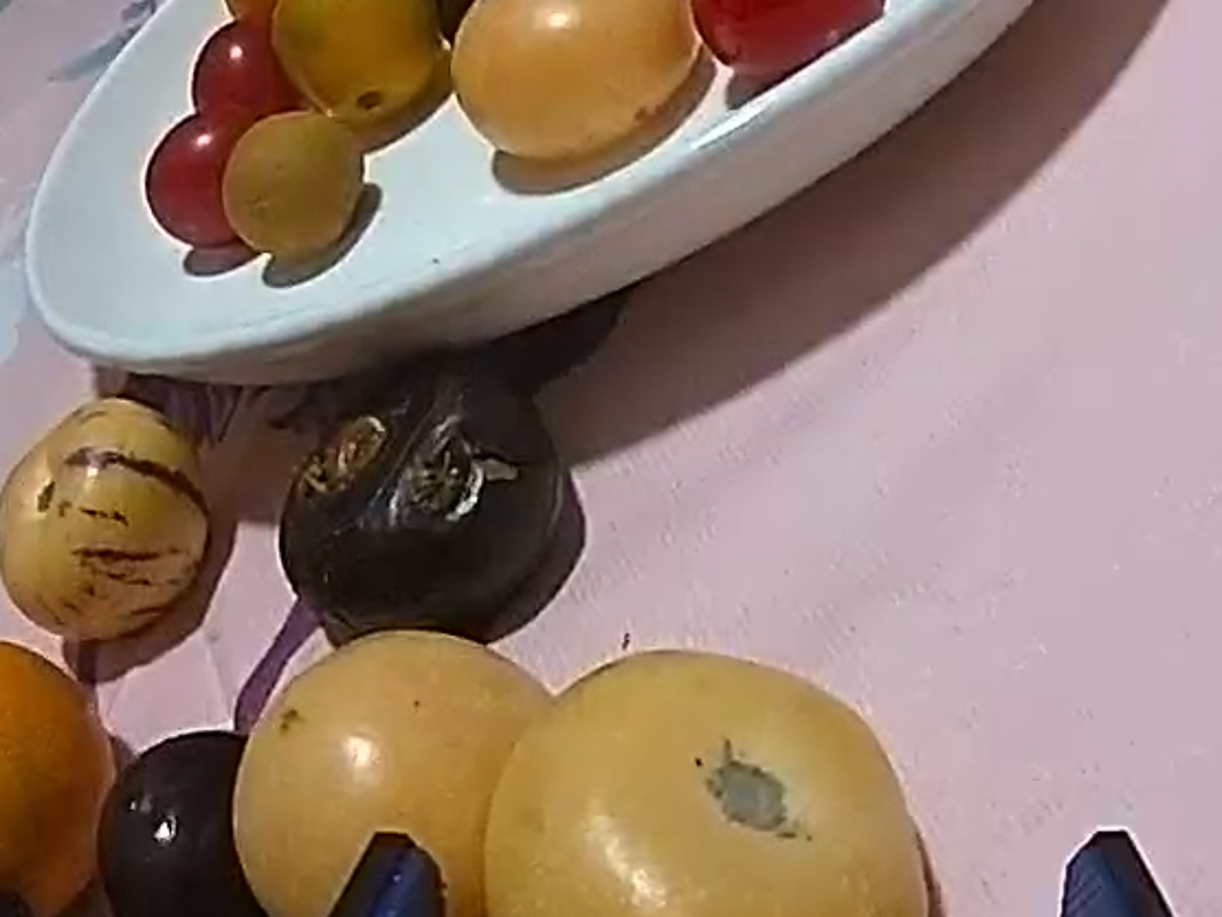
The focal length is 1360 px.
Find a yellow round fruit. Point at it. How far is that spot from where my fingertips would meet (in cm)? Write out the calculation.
Where the fingertips would meet: at (771, 895), depth ~ 12.9 cm
Yellow round fruit: at (706, 891), depth ~ 11.0 cm
Forward = object depth - fingertip depth = 11.0 - 12.9 = -1.9 cm
Right of the fingertips ~ -0.6 cm
Down from the fingertips ~ -0.6 cm
Straight-line distance = sqrt(forward**2 + right**2 + down**2) = sqrt((-1.9)**2 + (-0.6)**2 + (-0.6)**2) = 2.1 cm
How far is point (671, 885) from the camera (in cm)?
11.1
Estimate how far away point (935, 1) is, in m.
0.169
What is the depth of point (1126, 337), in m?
0.169
